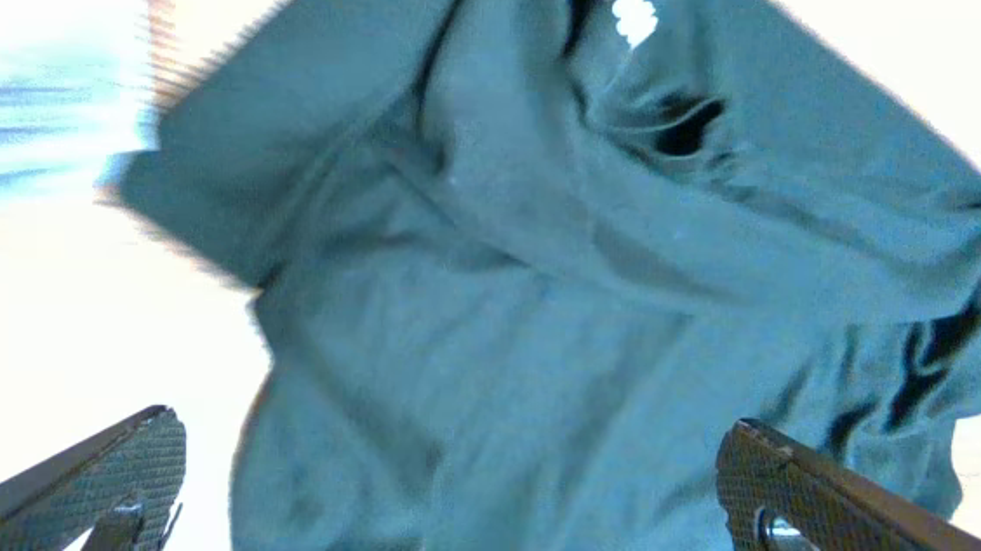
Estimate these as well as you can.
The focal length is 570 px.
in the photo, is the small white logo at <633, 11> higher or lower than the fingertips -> Higher
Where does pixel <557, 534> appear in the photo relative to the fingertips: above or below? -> Below
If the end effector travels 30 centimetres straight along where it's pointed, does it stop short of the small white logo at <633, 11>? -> No
